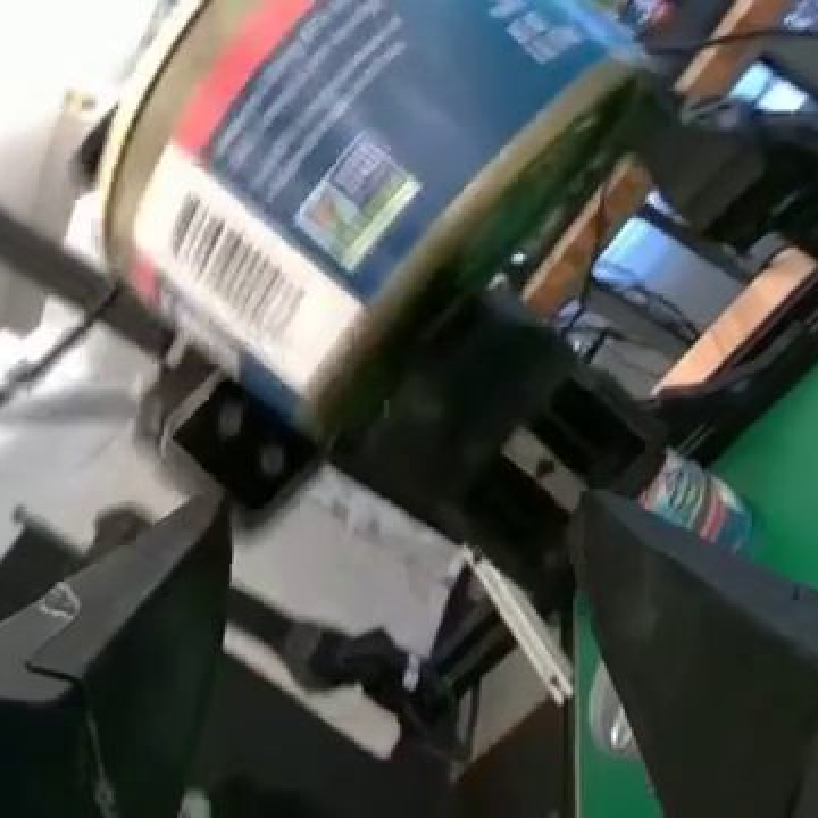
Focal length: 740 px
**Checking: how far is the can near 355,157 from my camera right now? Answer in cm. Number only.**
9.2

**Quick one: in the hand's frame, is the can near 355,157 up or down from the tool line, and how far? Answer in cm.**
up 5.2

**what's the side-to-side gap from the fingers to the can near 355,157
Answer in cm.**
left 1.0

